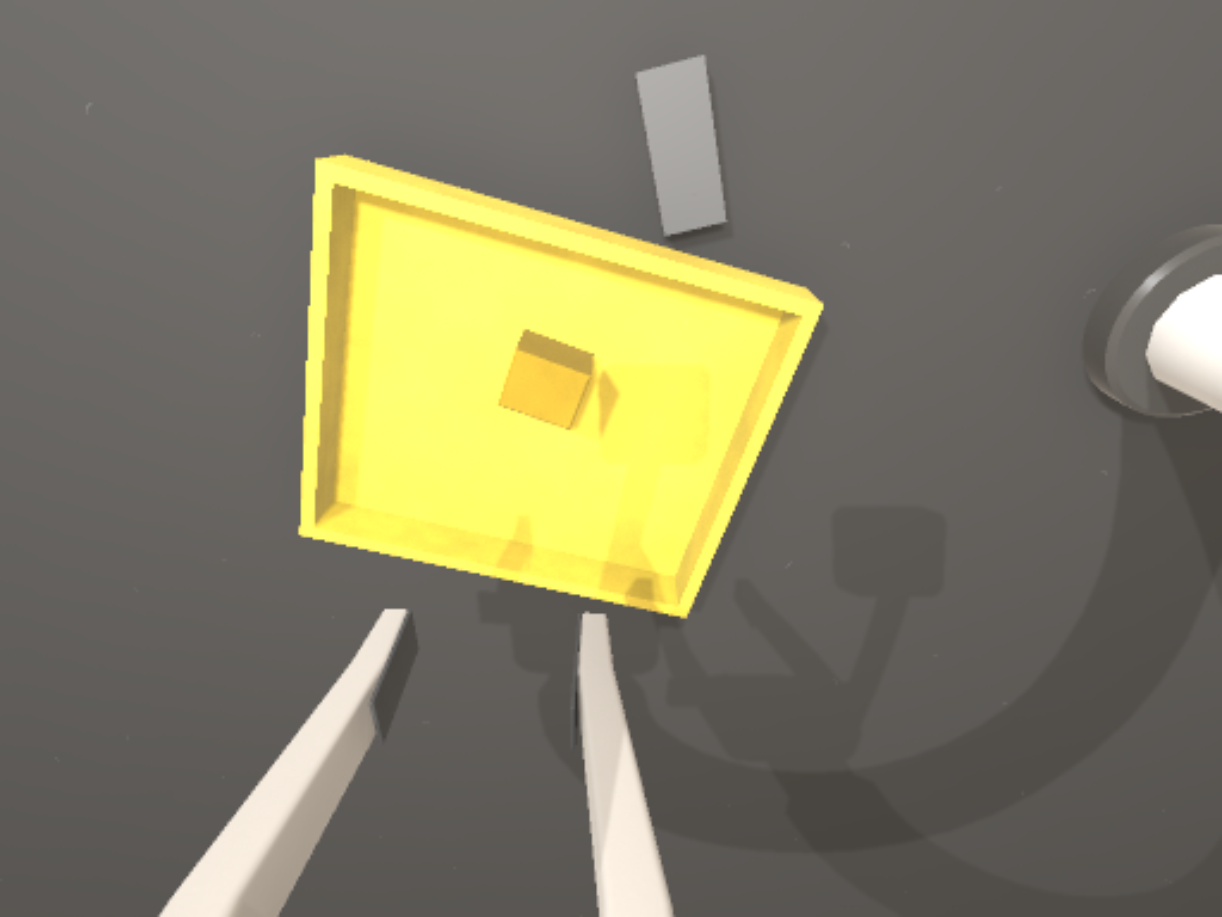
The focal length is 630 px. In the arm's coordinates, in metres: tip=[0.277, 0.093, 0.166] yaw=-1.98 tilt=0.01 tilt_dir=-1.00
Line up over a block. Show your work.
Block: at (547, 380)
Where the gripper would land: (549, 402)
Gap right in the picture ≈ 0.000 m
Gap up in the picture ≈ 0.011 m
Picture right, in the arm's axes = (cos(yaw), sin(yaw)) = (cos(-1.98), sin(-1.98)) = (-0.398, -0.917)
Picture up, in the arm's axes = (-sin(yaw), cos(yaw)) = (0.917, -0.398)
Move = gap right × picture right + gap up × picture up = 0.000 × (-0.398, -0.917) + 0.011 × (0.917, -0.398) = (0.010, -0.004) m
Target = tip + move = (0.277, 0.093) + (0.010, -0.004) = (0.287, 0.089) m
Length of the move = √(0.010² + (-0.004)²) = 0.011 m
Lined up before moving (within 0.02 m)? 0.011 < 0.02, so yes
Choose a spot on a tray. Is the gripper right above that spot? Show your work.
Tray: at (488, 469)
Where the gripper would land: (549, 402)
Gap right in the picture ≈ -0.039 m
Gap up in the picture ≈ -0.056 m
Picture right, in the arm's axes = (cos(yaw), sin(yaw)) = (cos(-1.98), sin(-1.98)) = (-0.398, -0.917)
Picture up, in the arm's axes = (-sin(yaw), cos(yaw)) = (0.917, -0.398)
Move = gap right × picture right + gap up × picture up = -0.039 × (-0.398, -0.917) + (-0.056) × (0.917, -0.398) = (-0.036, 0.058) m
Target = tip + move = (0.277, 0.093) + (-0.036, 0.058) = (0.241, 0.151) m
Length of the move = √((-0.036)² + 0.058²) = 0.068 m
Lined up (within 0.02 m)? 0.068 ≥ 0.02, so no
